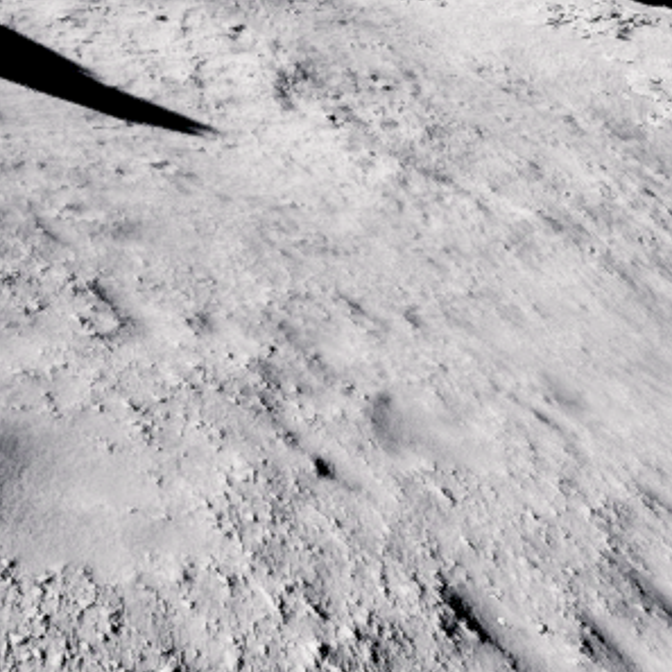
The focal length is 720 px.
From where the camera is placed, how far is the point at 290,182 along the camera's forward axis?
15.7m

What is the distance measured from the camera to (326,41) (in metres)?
30.9

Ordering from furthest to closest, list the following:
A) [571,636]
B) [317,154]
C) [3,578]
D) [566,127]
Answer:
[566,127] → [317,154] → [571,636] → [3,578]

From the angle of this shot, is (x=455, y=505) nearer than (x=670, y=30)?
Yes

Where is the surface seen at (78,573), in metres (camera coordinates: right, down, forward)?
(-1.19, 1.10, 3.15)

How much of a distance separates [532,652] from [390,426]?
8.27 feet

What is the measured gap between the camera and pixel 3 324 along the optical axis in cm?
504

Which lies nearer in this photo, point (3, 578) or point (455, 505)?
point (3, 578)

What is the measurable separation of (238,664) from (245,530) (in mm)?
1040

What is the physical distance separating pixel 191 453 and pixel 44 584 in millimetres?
1768

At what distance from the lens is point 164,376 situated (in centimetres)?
559

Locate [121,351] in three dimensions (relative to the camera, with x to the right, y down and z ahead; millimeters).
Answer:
(-1743, 127, 5630)

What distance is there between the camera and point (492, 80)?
39153 millimetres

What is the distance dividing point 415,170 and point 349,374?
1409 cm

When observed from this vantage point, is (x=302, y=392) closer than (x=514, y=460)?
Yes

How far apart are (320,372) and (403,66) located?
2814 cm

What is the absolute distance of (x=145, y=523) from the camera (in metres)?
3.75

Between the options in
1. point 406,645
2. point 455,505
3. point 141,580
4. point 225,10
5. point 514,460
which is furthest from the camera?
point 225,10

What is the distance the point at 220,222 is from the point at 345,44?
77.4 ft

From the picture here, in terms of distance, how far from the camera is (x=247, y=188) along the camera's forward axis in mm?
13875

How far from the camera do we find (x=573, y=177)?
87.7 ft

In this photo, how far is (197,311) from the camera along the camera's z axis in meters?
7.41

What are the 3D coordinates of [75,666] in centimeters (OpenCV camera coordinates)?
(-103, 132, 270)
